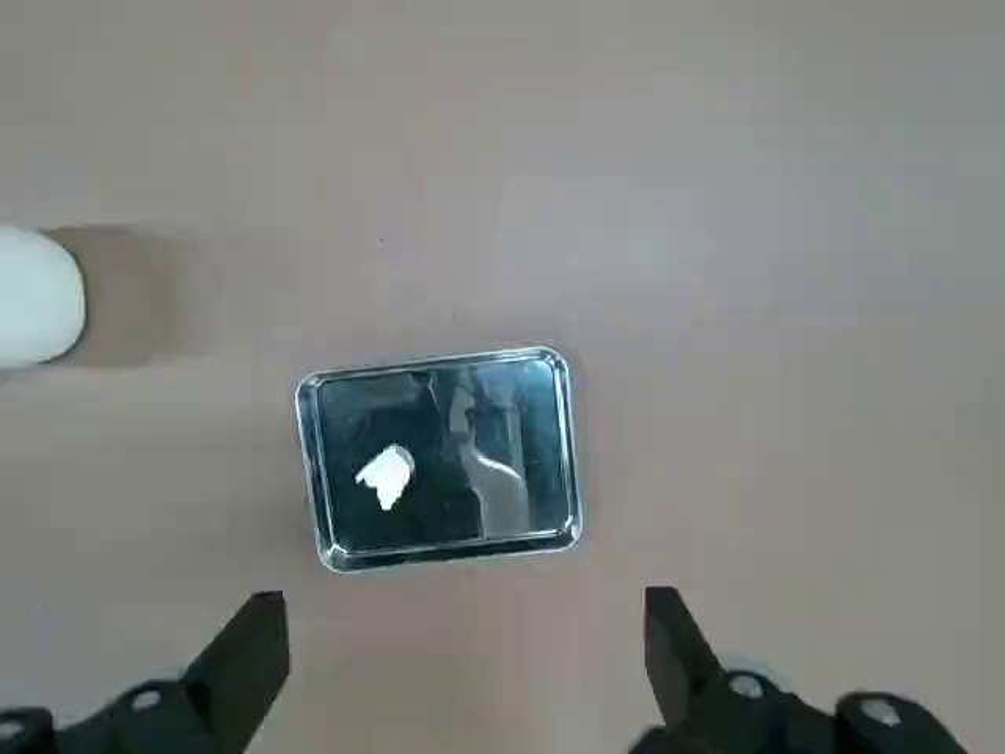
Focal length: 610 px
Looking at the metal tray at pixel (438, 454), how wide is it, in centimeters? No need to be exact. roughly 27 centimeters
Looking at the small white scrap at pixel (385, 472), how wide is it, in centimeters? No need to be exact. roughly 5 centimeters
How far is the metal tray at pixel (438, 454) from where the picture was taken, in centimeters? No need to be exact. roughly 60 centimeters
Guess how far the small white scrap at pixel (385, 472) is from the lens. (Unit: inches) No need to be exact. roughly 24 inches
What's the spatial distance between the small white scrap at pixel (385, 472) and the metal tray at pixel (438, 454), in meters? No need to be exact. roughly 0.06 meters
